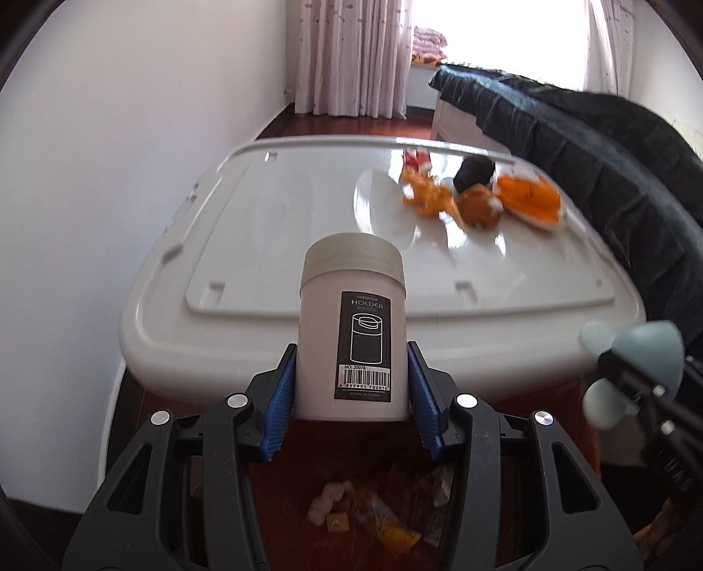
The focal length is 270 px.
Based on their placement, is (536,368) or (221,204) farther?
(221,204)

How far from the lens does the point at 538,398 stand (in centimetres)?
21.4

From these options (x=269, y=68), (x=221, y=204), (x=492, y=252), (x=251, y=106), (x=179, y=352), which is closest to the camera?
(x=179, y=352)

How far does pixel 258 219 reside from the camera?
288mm

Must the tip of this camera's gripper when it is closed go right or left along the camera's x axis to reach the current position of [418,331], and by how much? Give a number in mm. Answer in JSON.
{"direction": "right", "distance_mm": 51}

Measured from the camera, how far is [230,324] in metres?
0.20

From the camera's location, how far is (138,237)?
0.47 meters

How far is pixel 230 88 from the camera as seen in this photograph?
0.77 metres

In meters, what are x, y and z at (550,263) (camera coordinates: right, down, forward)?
(0.240, -0.028, 0.268)

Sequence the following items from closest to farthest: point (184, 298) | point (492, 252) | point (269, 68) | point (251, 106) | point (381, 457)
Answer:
point (184, 298) → point (492, 252) → point (381, 457) → point (251, 106) → point (269, 68)

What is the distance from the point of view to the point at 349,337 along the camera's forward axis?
0.300 ft

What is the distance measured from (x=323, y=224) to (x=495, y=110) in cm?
72.5

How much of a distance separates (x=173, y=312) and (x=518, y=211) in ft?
1.37

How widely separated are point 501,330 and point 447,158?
0.35m

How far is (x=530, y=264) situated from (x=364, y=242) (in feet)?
0.82

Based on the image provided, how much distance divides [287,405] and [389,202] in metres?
0.28

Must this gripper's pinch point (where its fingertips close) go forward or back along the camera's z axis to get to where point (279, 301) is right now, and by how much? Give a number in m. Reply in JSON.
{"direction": "forward", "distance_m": 0.085}

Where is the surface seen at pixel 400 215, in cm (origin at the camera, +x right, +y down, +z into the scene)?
(5.3, -8.1, 30.3)

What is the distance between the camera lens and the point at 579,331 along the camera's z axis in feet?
0.66

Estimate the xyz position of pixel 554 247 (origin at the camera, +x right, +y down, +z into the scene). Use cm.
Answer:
(26.8, -5.1, 28.8)

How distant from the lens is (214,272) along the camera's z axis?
23.3 cm

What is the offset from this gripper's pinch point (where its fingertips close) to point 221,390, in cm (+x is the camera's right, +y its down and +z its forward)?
(-9.3, 3.8, 3.3)

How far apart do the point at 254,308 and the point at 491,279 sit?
222mm

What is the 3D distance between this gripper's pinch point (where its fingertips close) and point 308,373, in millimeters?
44

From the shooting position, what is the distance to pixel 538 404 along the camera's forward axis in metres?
0.22

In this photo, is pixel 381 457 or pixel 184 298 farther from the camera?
pixel 381 457
